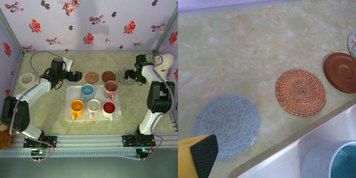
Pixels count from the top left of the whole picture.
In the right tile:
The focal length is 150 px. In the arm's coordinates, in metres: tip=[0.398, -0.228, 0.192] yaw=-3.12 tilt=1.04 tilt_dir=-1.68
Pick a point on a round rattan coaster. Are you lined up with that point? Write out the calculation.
Round rattan coaster: at (301, 92)
Spot straight below the gripper: (265, 156)
Offset right in the image ≈ 0.063 m
Offset up in the image ≈ 0.122 m
Image right, in the arm's axes = (cos(yaw), sin(yaw)) = (cos(-3.12), sin(-3.12)) = (-1.000, -0.022)
Image up, in the arm's axes = (-sin(yaw), cos(yaw)) = (0.022, -1.000)
Move = offset right · image right + offset up · image up = 0.063 · (-1.000, -0.022) + 0.122 · (0.022, -1.000) = (-0.060, -0.123) m
Target = tip + move = (0.398, -0.228) + (-0.060, -0.123) = (0.338, -0.351) m
Length of the move = √((-0.060)² + (-0.123)²) = 0.137 m
Lined up (within 0.02 m)? 0.137 ≥ 0.02, so no
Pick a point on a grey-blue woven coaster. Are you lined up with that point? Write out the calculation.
Grey-blue woven coaster: at (227, 123)
Spot straight below the gripper: (265, 156)
Offset right in the image ≈ -0.068 m
Offset up in the image ≈ 0.047 m
Image right, in the arm's axes = (cos(yaw), sin(yaw)) = (cos(-3.12), sin(-3.12)) = (-1.000, -0.022)
Image up, in the arm's axes = (-sin(yaw), cos(yaw)) = (0.022, -1.000)
Move = offset right · image right + offset up · image up = -0.068 · (-1.000, -0.022) + 0.047 · (0.022, -1.000) = (0.069, -0.046) m
Target = tip + move = (0.398, -0.228) + (0.069, -0.046) = (0.467, -0.274) m
Length of the move = √(0.069² + (-0.046)²) = 0.083 m
Lined up (within 0.02 m)? 0.083 ≥ 0.02, so no
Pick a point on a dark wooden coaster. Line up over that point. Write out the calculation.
Dark wooden coaster: at (345, 72)
Spot straight below the gripper: (265, 156)
Offset right in the image ≈ 0.175 m
Offset up in the image ≈ 0.189 m
Image right, in the arm's axes = (cos(yaw), sin(yaw)) = (cos(-3.12), sin(-3.12)) = (-1.000, -0.022)
Image up, in the arm's axes = (-sin(yaw), cos(yaw)) = (0.022, -1.000)
Move = offset right · image right + offset up · image up = 0.175 · (-1.000, -0.022) + 0.189 · (0.022, -1.000) = (-0.171, -0.193) m
Target = tip + move = (0.398, -0.228) + (-0.171, -0.193) = (0.227, -0.421) m
Length of the move = √((-0.171)² + (-0.193)²) = 0.258 m
Already lined up (within 0.02 m)? 0.258 ≥ 0.02, so no
